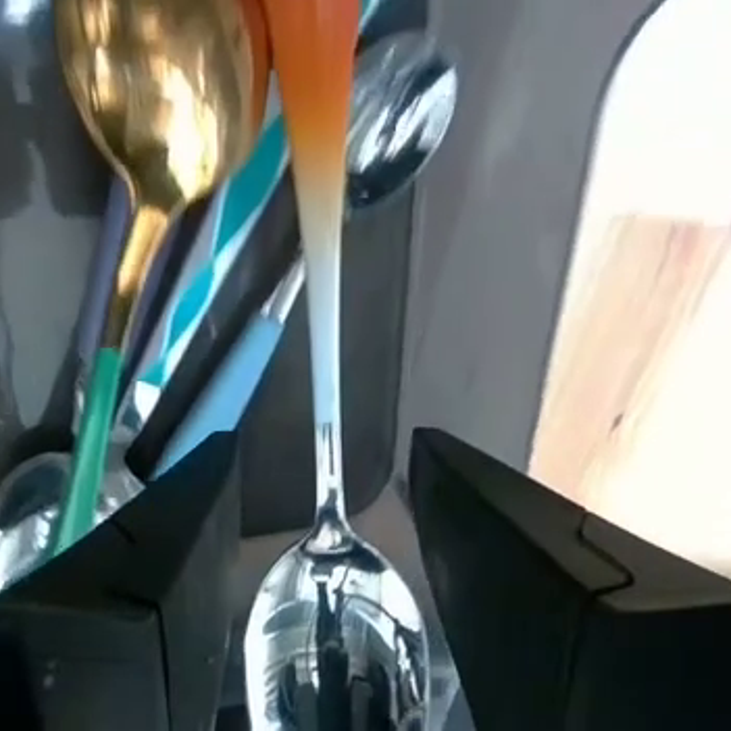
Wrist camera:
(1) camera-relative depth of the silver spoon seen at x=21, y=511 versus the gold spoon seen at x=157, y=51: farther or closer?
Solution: Farther
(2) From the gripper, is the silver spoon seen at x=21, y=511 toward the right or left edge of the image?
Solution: Left
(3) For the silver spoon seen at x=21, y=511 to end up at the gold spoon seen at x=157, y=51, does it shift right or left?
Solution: Right
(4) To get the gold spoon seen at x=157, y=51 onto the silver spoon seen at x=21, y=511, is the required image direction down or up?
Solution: Down
